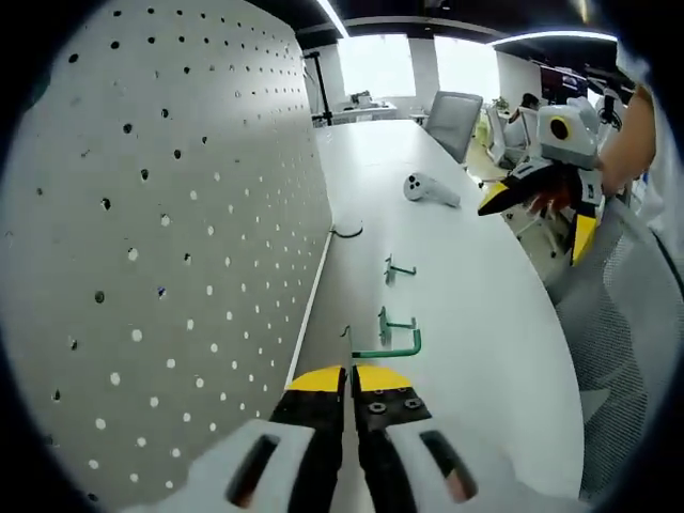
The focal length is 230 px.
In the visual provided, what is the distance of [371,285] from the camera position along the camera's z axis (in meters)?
0.311

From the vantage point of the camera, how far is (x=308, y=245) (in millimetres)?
297

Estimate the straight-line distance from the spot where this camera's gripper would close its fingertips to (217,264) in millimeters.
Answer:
92

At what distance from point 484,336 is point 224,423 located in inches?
10.76

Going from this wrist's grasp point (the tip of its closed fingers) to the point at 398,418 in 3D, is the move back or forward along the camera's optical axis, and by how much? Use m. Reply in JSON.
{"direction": "back", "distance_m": 0.066}

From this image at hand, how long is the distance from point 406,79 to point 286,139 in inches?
219.65

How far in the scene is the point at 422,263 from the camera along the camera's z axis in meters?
0.326

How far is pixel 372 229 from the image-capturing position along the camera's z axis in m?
0.410

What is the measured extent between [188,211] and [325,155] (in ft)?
2.839

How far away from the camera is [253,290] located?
170 millimetres

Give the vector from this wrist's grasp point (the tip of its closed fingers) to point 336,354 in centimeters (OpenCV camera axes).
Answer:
(-0.7, 5.5, 11.7)

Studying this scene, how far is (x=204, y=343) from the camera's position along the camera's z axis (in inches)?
4.34

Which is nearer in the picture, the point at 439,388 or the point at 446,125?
the point at 439,388

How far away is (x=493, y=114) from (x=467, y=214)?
6.570ft

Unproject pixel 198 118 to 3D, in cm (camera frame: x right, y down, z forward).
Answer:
(-8.9, -8.7, 9.5)

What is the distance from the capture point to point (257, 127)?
0.529ft

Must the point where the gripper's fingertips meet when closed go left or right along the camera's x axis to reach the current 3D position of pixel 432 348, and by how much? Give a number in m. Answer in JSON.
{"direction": "right", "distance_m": 0.100}

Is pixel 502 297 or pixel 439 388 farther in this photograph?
pixel 502 297

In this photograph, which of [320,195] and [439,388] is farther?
[320,195]

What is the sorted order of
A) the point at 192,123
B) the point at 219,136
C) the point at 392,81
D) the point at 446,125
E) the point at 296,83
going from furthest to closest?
the point at 392,81
the point at 446,125
the point at 296,83
the point at 219,136
the point at 192,123

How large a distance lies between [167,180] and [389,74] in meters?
5.655

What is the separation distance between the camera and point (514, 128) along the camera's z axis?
1.214 meters

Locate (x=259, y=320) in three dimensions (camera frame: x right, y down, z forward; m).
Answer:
(-0.071, 0.049, 0.174)

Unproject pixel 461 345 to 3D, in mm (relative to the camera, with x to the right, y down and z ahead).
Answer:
(132, 96, 220)

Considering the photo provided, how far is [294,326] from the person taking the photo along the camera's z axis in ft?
0.808

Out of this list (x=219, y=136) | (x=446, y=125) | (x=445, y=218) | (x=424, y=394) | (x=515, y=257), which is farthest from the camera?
(x=446, y=125)

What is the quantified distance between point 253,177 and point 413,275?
243mm
